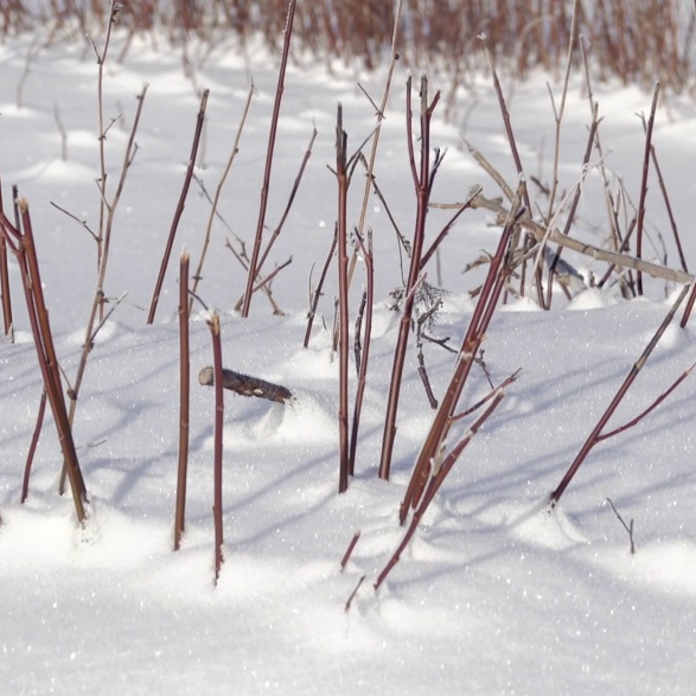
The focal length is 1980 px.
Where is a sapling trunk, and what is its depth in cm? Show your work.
Pixel: (458, 377)
Opposite edges: (378, 583), (516, 225)
Size in pixels = sqrt((516 - 378)^2 + (583 - 225)^2) = 384 px
Physical size: about 52.0 cm
Distance from the camera = focal length * physical size / size in pixels = 1980 * 52.0 / 384 = 268.1 cm
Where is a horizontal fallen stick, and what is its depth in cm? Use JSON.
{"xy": [594, 253], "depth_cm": 400.1}
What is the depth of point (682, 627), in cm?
261.9
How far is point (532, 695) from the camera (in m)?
2.48
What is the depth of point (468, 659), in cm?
253.8
